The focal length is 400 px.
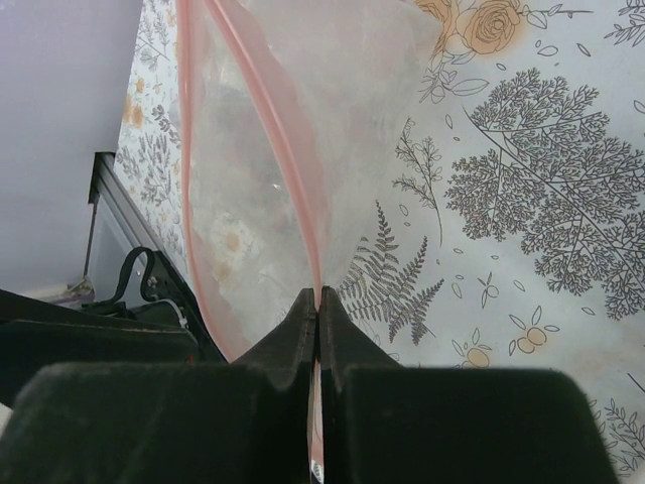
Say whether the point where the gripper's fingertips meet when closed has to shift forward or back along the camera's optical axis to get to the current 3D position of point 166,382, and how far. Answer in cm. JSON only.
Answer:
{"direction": "back", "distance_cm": 11.6}

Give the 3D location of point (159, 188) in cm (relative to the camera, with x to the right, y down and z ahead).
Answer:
(-19.8, -7.1, 47.9)

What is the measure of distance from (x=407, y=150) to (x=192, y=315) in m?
0.312

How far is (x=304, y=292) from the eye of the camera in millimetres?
137

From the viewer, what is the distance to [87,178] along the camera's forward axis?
0.608 metres

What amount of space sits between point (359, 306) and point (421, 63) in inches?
6.47

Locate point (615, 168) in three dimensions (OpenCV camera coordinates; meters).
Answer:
(0.132, -0.035, 0.177)

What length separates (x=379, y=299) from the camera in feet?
0.899

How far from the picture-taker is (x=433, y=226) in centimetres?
24.0

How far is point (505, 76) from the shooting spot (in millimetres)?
204

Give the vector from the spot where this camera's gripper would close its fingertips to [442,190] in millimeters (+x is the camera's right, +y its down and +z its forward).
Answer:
(72, -52, 85)

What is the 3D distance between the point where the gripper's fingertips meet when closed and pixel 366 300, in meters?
0.138

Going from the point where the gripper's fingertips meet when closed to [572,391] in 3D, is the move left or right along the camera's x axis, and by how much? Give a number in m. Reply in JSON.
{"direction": "right", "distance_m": 0.022}

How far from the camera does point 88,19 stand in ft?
1.536

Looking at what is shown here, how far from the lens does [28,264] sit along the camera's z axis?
2.091ft

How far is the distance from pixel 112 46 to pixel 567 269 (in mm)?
564

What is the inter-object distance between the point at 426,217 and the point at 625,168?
100mm

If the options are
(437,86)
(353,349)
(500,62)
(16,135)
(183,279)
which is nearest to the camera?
(353,349)

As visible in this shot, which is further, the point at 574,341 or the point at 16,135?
the point at 16,135

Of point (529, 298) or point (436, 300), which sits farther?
point (436, 300)

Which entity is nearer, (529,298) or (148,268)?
(529,298)

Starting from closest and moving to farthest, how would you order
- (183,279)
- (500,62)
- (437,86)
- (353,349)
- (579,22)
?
(353,349), (579,22), (500,62), (437,86), (183,279)

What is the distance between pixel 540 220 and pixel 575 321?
5.3 cm

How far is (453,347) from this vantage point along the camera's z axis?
240mm

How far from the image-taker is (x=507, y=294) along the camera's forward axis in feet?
0.706

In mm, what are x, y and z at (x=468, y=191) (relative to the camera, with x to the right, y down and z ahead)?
(82, -31, 224)

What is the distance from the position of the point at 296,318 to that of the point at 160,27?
45.8 cm
